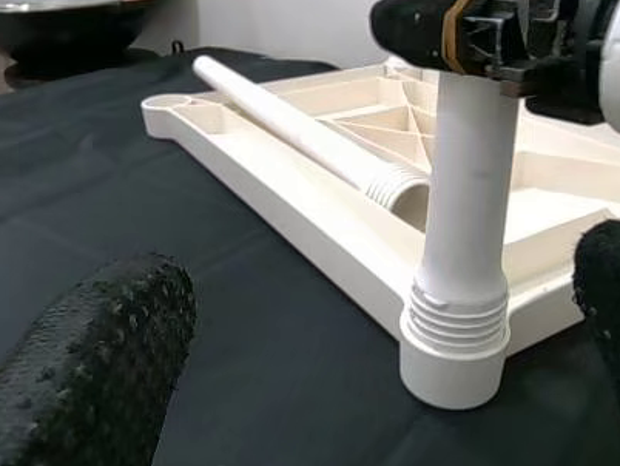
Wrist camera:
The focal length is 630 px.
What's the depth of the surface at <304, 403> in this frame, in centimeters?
About 30.9 centimeters.
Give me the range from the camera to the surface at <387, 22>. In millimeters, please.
240 millimeters or so.
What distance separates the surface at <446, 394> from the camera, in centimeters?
29.2 centimeters from the camera.
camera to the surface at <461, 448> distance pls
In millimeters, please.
It's about 280 millimeters away.
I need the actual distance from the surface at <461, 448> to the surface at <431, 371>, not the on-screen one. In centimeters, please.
About 3.6 centimeters.
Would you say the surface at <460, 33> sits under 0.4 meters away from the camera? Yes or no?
yes
